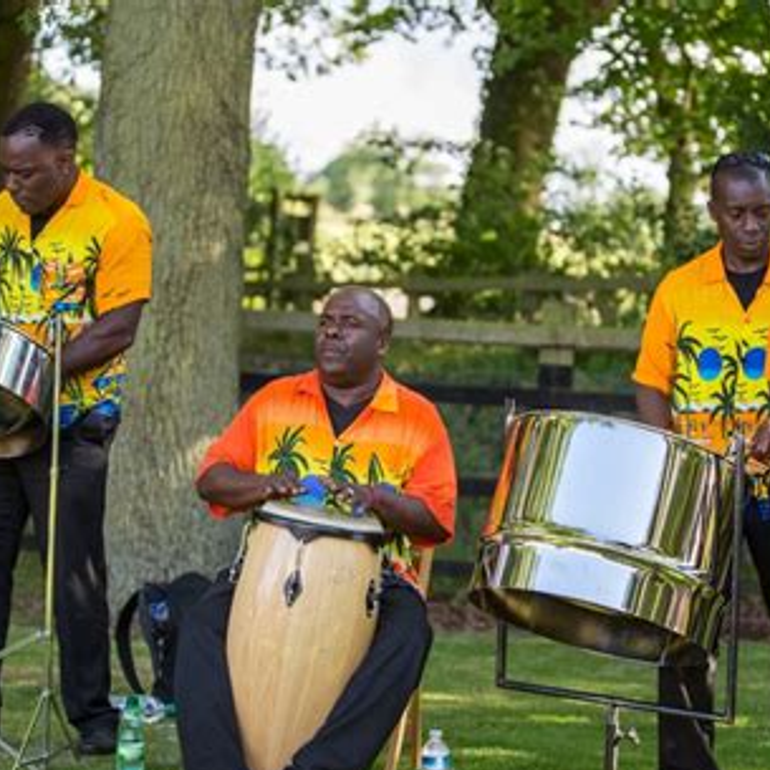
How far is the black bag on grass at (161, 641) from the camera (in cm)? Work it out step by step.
Edge pixels: (197, 572), (157, 700)
Real size ≈ 30.5 cm
Apparent size = √((197 - 157)² + (700 - 572)²) = 134 px
Focal length ≈ 4230 px
Distance = focal length × real size / apparent size = 4230 × 30.5 / 134 = 962.8 cm
